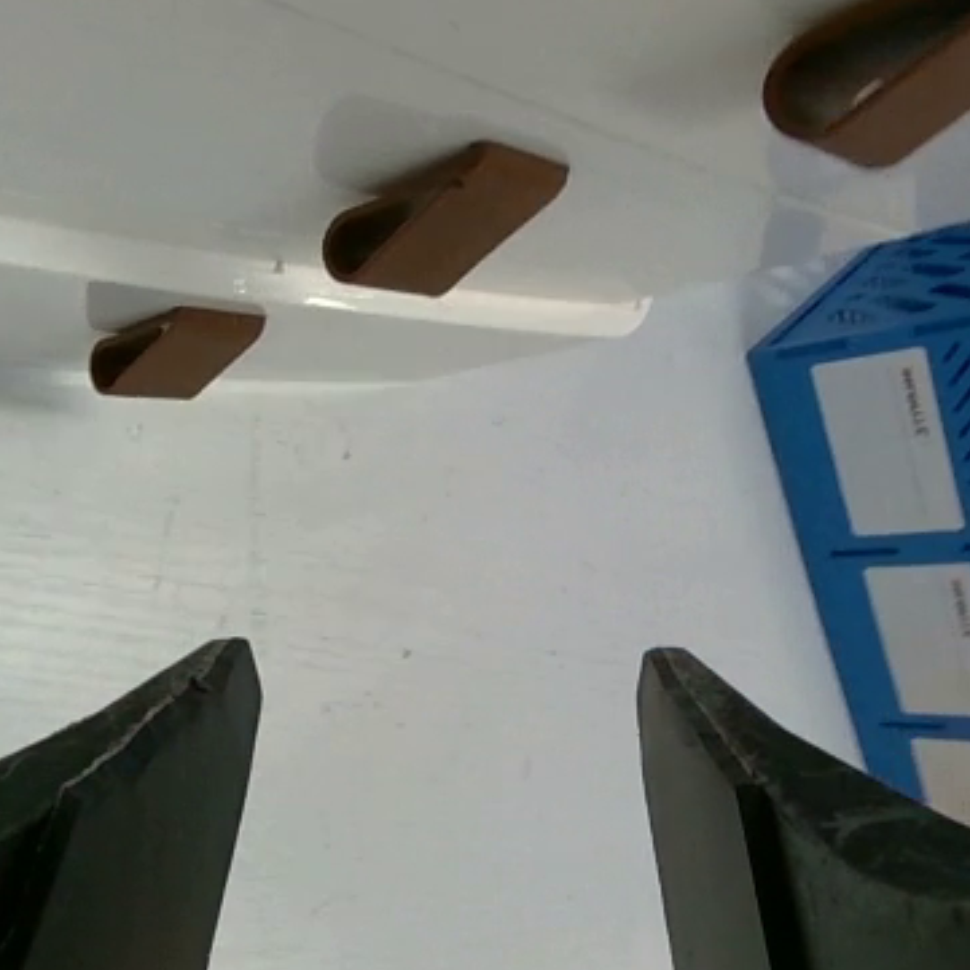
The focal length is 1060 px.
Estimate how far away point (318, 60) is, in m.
0.117
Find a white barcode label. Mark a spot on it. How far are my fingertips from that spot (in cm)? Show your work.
Where the fingertips would meet: pixel (444, 669), depth: about 14.9 cm
White barcode label: pixel (882, 417), depth: about 46.9 cm
Ahead = object depth - fingertip depth = 46.9 - 14.9 = 32.0 cm
Right of the fingertips: about 18.4 cm
Down from the fingertips: about -7.6 cm
Total distance = sqrt(ahead^2 + right^2 + down^2) = sqrt(32.0^2 + 18.4^2 + (-7.6)^2) = 37.7 cm
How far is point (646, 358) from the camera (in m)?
0.431
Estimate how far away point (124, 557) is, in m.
0.253
